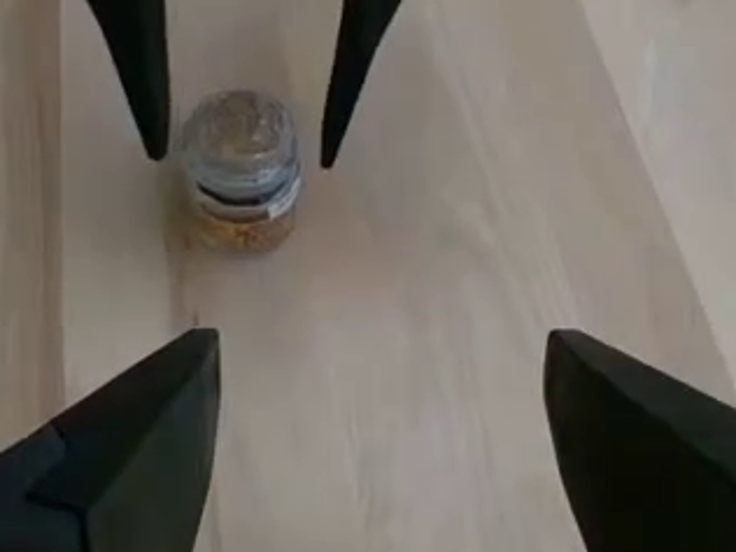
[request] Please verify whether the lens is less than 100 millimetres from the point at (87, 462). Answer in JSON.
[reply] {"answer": true}
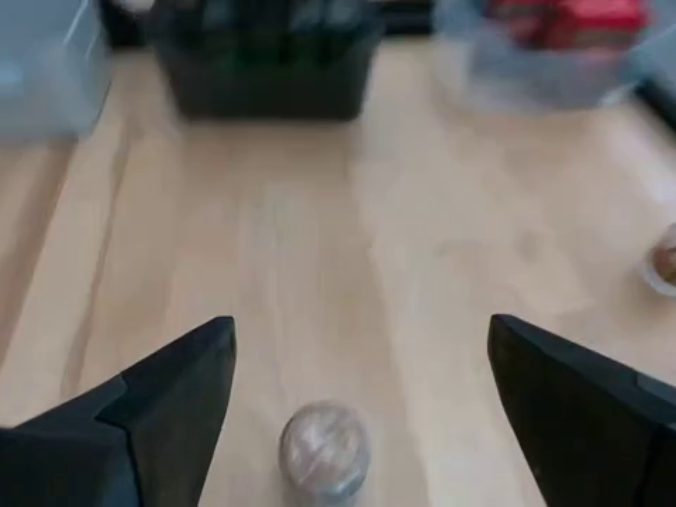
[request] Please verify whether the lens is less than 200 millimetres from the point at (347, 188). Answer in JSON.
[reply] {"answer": false}
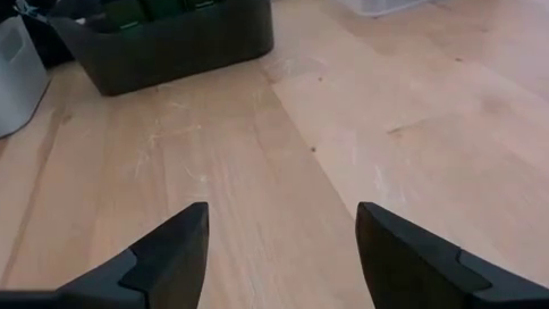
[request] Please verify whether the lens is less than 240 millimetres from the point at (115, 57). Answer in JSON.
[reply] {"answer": false}
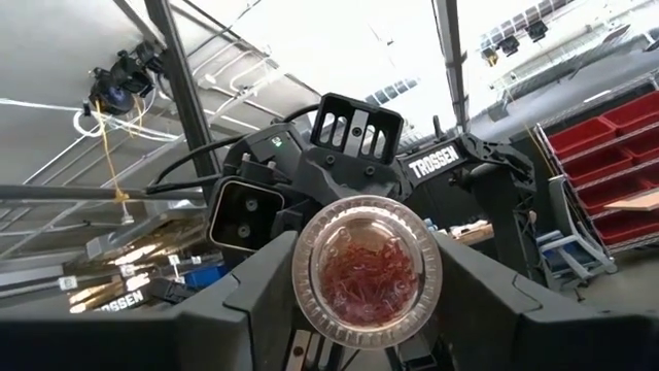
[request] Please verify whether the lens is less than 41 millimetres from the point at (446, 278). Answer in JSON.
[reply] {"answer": false}
